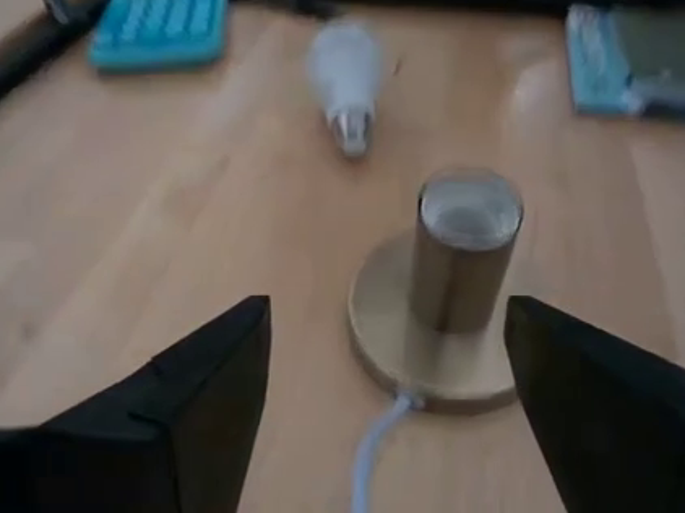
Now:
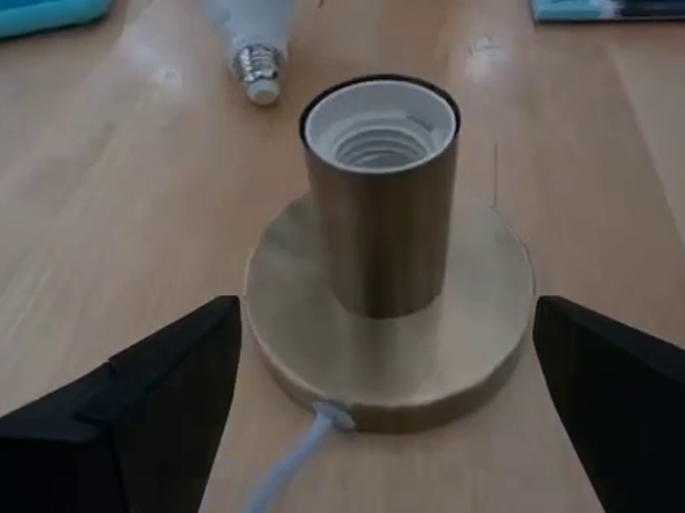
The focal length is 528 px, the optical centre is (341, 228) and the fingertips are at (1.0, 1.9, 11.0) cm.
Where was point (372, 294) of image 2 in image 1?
[442, 317]
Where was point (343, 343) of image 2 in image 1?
[416, 347]
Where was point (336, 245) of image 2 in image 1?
[422, 282]
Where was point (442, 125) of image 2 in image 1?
[508, 211]
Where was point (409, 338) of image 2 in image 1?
[463, 349]
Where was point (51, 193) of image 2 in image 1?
[184, 211]
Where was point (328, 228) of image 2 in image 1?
[418, 270]
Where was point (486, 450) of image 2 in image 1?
[513, 435]
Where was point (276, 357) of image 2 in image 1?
[370, 353]
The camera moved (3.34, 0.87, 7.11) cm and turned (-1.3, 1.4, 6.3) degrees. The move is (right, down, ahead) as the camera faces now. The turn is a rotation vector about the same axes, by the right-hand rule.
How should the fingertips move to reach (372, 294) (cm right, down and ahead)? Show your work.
Same point in image 1: (442, 317)
Lens distortion: small
Corrected for the turn = (442, 317) rotated by (1.3, -1.4, -6.3) degrees = (437, 294)
Disparity in x = 437 − 372 = 65 px
Pixels from centre = 437 − 341 = 96 px
Depth = (focal length × move right − pixels from centre × move ahead) ÷ disparity = (528 × 3.34 − 96 × 7.11) ÷ 65 = (1763.52 − 682.56) ÷ 65 = 1080.96 ÷ 65 = 16.6 cm
Right of the camera = (x − centre x) × depth ÷ focal length = (372 − 341) × 16.6 ÷ 528 = 1.0 cm
Down from the camera = (y − centre y) × depth ÷ focal length = (294 − 228) × 16.6 ÷ 528 = 2.1 cm
From the fingertips = (right, down, depth) − fingertips = (1.0, 2.1, 16.6) − (1.0, 1.9, 11.0) = (0.0, 0.2, 5.6) cm
Between the fingers? no
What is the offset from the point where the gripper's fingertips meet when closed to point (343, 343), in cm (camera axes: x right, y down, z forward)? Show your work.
Same point in image 1: (416, 347)
Lens distortion: small
Corrected for the turn = (416, 347) rotated by (1.3, -1.4, -6.3) degrees = (414, 326)
Disparity in x = 414 − 343 = 71 px
Pixels from centre = 414 − 341 = 73 px
Depth = (focal length × move right − pixels from centre × move ahead) ÷ disparity = (528 × 3.34 − 73 × 7.11) ÷ 71 = (1763.52 − 519.03) ÷ 71 = 1244.49 ÷ 71 = 17.5 cm
Right of the camera = (x − centre x) × depth ÷ focal length = (343 − 341) × 17.5 ÷ 528 = 0.1 cm
Down from the camera = (y − centre y) × depth ÷ focal length = (343 − 228) × 17.5 ÷ 528 = 3.8 cm
From the fingertips = (right, down, depth) − fingertips = (0.1, 3.8, 17.5) − (1.0, 1.9, 11.0) = (-0.9, 1.9, 6.5) cm
Between the fingers? no
